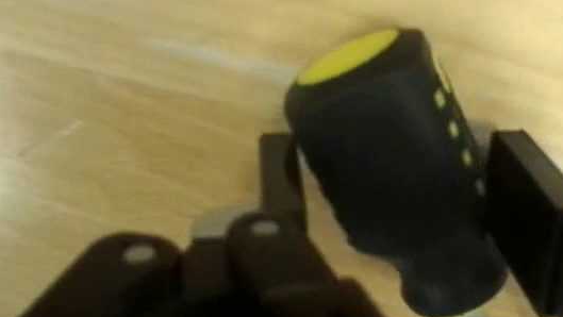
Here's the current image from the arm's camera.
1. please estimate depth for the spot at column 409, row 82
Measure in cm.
Roughly 15.8cm.
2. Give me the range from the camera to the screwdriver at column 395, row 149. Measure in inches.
The depth is 6.4in.
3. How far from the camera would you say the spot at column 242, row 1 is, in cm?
Roughly 18.1cm.
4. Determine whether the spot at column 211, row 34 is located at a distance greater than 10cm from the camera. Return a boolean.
true
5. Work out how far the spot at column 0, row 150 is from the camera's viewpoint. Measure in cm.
Around 20.7cm.
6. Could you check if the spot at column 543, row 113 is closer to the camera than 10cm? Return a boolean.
false
